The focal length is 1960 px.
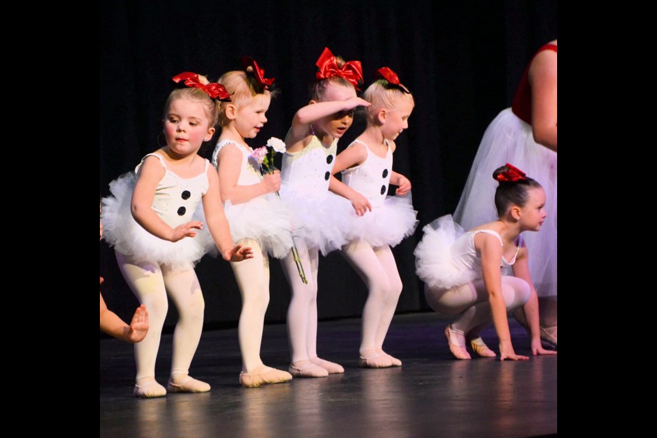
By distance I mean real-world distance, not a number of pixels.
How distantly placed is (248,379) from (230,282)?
4935mm

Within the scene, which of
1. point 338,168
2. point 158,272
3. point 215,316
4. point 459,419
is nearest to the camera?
point 459,419

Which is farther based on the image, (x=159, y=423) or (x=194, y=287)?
(x=194, y=287)

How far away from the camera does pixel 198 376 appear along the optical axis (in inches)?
305

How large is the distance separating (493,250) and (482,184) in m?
0.70

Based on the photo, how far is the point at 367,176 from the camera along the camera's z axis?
8.41 m

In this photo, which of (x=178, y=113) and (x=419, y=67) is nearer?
(x=178, y=113)

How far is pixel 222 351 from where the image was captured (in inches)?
377

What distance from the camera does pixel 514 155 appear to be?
8469mm

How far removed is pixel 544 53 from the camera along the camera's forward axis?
607 cm

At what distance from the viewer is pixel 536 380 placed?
6836mm

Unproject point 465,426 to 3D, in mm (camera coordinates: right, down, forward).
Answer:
(362, 547, 5172)

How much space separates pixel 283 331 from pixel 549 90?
585 cm

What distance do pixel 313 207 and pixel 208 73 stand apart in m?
3.84

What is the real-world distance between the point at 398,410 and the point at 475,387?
893mm

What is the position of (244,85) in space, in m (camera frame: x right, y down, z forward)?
(-0.32, -0.51, 7.49)

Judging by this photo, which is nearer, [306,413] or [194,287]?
[306,413]

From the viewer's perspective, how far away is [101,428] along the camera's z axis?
5430 millimetres

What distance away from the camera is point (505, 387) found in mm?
6590

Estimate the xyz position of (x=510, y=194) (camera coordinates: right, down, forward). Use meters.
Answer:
(0.78, -0.10, 8.37)

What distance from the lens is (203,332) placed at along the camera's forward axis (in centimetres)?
1171

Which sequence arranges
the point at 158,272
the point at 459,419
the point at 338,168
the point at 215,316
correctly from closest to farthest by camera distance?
the point at 459,419
the point at 158,272
the point at 338,168
the point at 215,316

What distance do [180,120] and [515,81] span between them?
7.07 meters
